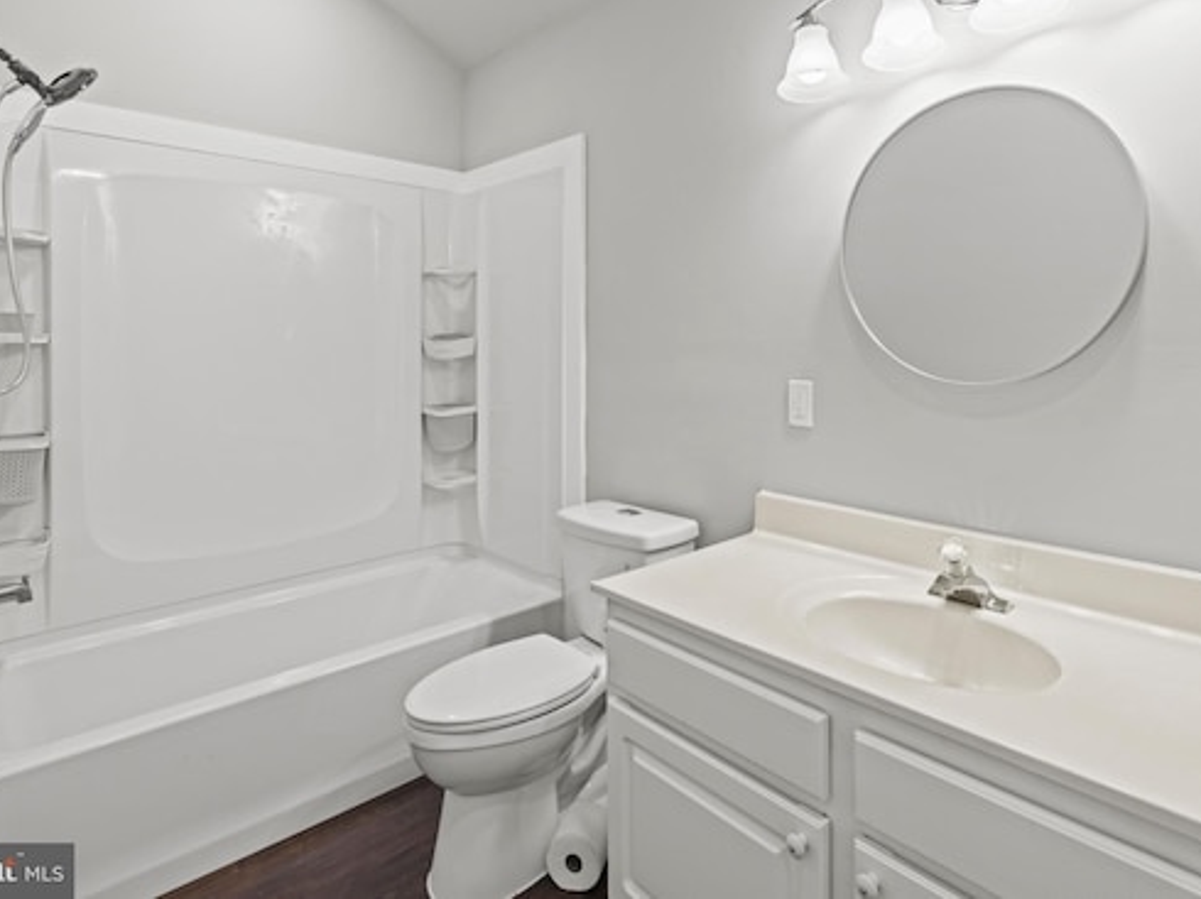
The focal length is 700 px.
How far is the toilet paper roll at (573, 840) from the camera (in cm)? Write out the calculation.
Endpoints: (577, 802), (576, 893)
Physical size ≈ 21.8 cm
Size in the image = √((577 - 576)² + (893 - 802)²) = 91 px
Distance from the camera = focal length · physical size / size in the image = 700 · 21.8 / 91 = 167.7 cm
